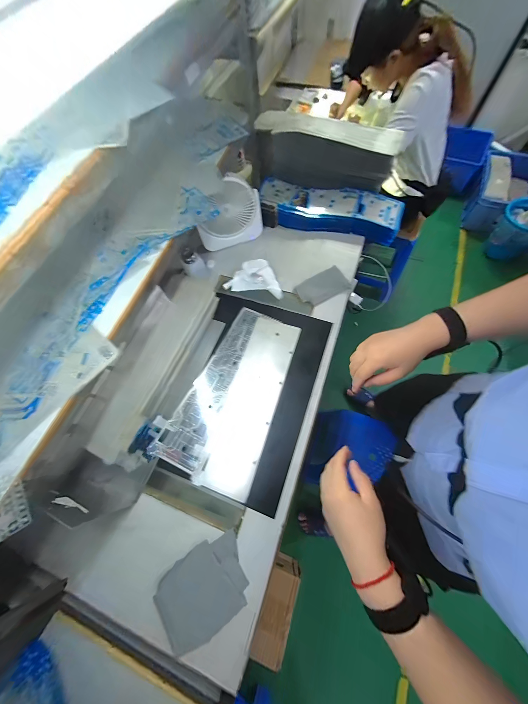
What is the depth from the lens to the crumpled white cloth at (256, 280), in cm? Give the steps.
Edge pixels: (223, 284), (282, 294)
True span across the line of sight: about 17.5 cm
Span in pixels = sqrt((282 - 223)^2 + (294 - 284)^2) = 60 px
Focal length: about 240 px
Depth = focal length * true span / span in pixels = 240 * 17.5 / 60 = 70.0 cm
